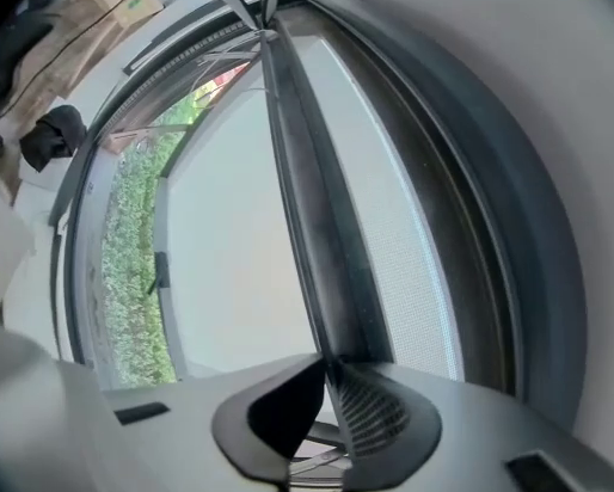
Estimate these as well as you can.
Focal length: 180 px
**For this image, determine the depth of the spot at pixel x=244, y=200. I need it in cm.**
I'd estimate 36.3 centimeters.

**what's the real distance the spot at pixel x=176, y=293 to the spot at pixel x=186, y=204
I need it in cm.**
About 28.7 centimeters, straight-line.

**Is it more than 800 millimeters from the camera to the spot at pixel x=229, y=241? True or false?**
false

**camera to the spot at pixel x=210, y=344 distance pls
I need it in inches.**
The spot at pixel x=210, y=344 sits about 15.6 inches away.

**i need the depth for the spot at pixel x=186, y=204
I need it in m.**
I'd estimate 0.528 meters.

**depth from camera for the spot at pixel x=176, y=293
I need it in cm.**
The spot at pixel x=176, y=293 sits about 53.0 centimeters away.

